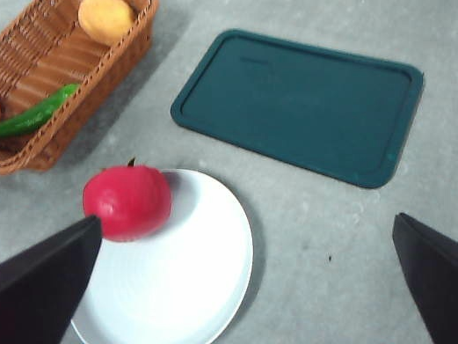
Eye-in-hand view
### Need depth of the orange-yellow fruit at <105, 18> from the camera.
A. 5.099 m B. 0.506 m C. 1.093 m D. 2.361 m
B

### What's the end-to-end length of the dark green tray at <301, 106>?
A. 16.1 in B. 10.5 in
B

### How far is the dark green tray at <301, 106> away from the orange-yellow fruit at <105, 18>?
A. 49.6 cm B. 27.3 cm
B

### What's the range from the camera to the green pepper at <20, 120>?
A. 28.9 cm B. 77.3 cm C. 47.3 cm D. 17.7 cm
C

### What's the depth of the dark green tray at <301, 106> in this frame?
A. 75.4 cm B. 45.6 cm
B

